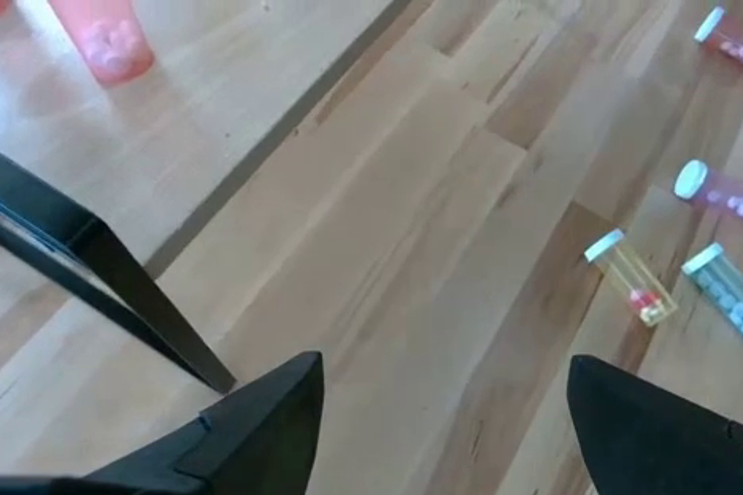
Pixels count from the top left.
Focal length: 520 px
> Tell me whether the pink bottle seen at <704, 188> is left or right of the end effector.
right
